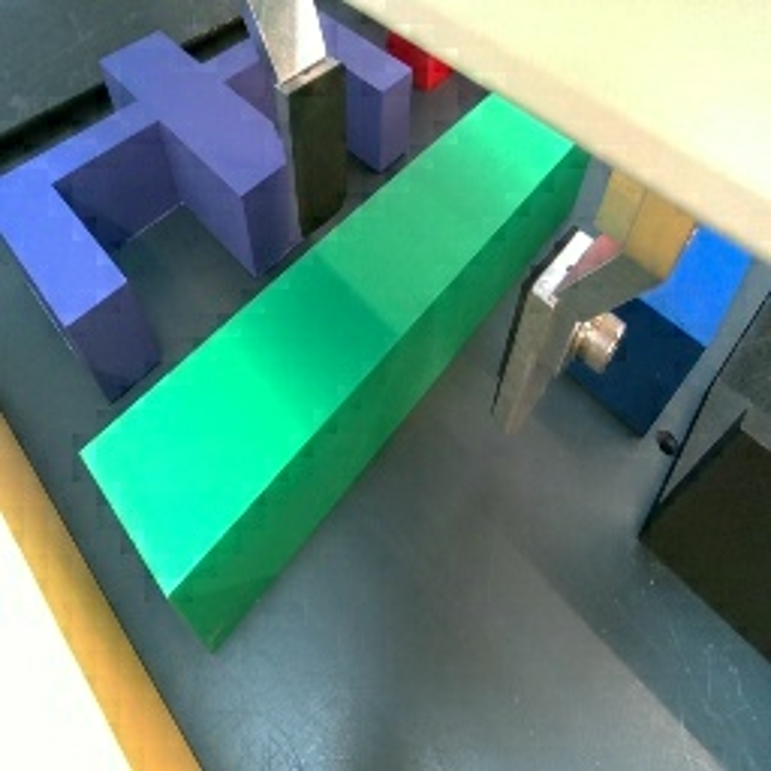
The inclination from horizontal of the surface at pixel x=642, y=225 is 86 degrees.
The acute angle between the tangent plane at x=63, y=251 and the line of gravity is 90 degrees.
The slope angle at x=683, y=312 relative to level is 1 degree.
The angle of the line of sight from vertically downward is 36 degrees.
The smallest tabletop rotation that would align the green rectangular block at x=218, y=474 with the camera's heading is 39 degrees.
